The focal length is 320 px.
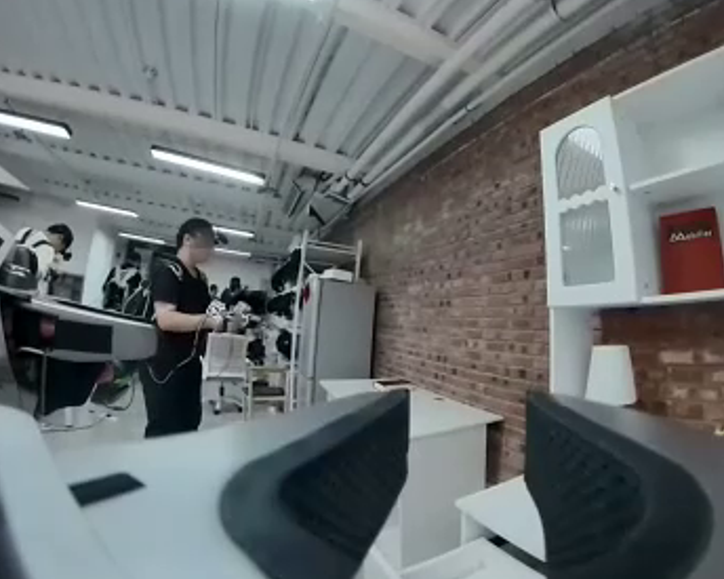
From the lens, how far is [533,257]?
1339 mm

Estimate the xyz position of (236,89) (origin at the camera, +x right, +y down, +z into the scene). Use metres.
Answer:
(-1.217, -1.698, 2.563)

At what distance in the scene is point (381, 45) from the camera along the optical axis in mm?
1792

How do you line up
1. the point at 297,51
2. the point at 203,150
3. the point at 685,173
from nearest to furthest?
the point at 685,173, the point at 297,51, the point at 203,150

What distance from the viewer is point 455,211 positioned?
2002 mm

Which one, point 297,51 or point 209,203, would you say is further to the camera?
point 209,203

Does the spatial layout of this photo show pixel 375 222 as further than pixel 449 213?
Yes

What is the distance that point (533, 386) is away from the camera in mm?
1292

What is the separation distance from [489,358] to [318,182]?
3290 mm

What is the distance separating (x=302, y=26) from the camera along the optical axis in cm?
174.3

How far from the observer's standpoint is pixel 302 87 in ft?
7.810

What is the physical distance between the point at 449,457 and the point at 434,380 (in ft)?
2.426

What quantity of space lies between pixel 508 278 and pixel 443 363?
2.485ft

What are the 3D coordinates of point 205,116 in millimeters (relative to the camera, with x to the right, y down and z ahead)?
(-1727, -1688, 3051)

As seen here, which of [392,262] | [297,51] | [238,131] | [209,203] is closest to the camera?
[297,51]

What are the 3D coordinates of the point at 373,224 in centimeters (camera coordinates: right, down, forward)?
(11.2, -71.1, 349.1)

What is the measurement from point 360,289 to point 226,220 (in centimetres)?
408.1

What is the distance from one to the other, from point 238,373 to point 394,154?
2970mm

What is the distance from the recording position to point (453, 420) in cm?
149.0

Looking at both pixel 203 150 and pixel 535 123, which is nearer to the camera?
pixel 535 123

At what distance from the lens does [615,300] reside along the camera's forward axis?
2.178 feet

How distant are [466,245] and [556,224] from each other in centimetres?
100.4

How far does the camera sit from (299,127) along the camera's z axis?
3085mm
